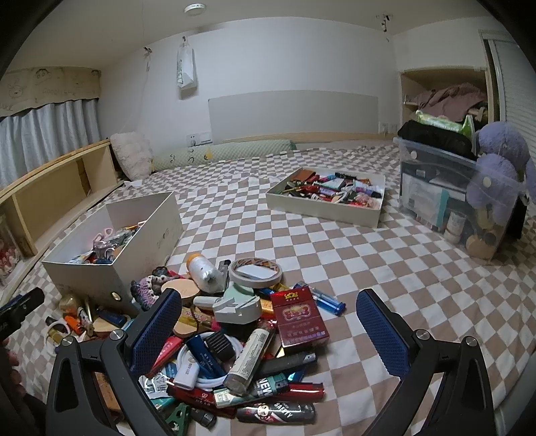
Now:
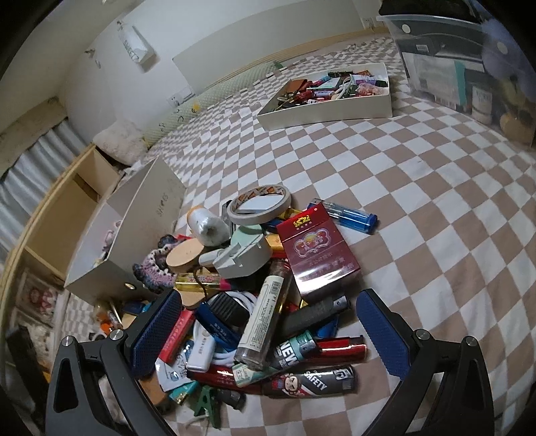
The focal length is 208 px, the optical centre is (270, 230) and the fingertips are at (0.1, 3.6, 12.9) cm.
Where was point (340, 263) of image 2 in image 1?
[315, 330]
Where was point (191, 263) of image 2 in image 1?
[187, 300]
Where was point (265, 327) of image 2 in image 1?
[253, 363]
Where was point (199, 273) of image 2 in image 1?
[193, 310]
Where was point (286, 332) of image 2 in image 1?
[264, 372]
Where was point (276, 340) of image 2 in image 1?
[256, 376]
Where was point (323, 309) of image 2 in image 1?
[297, 359]
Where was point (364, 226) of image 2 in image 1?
[334, 310]
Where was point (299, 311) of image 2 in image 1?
[277, 359]
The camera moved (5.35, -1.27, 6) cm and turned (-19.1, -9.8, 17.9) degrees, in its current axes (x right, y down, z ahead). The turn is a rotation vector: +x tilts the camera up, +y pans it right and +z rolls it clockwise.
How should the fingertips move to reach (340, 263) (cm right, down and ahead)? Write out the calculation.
Match in image 1: (315, 330)
Lens distortion: too large to triangulate
Depth by eye: about 16.4 cm
Right of the camera: about 5.9 cm
Down from the camera: about 2.7 cm
From the fingertips = (right, down, depth) - fingertips = (5.9, 2.7, 16.4) - (0.1, 3.6, 12.9) = (5.8, -0.9, 3.5) cm
If I closed now, would that point be between the fingertips? no
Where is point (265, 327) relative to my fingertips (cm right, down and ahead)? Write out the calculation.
Match in image 1: (253, 363)
Lens distortion: too large to triangulate
Depth by eye: about 15.6 cm
Right of the camera: about -0.4 cm
Down from the camera: about 7.9 cm
From the fingertips = (right, down, depth) - fingertips = (-0.4, 7.9, 15.6) - (0.1, 3.6, 12.9) = (-0.5, 4.3, 2.7) cm
If I closed now, would that point be between the fingertips? no
